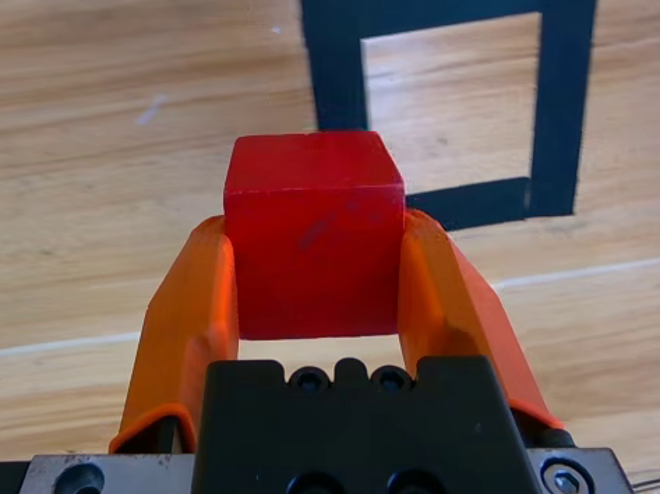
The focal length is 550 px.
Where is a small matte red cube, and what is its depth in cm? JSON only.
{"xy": [313, 198], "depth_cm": 12.2}
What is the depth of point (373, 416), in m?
0.072
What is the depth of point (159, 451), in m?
0.082
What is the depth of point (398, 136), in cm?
20.7
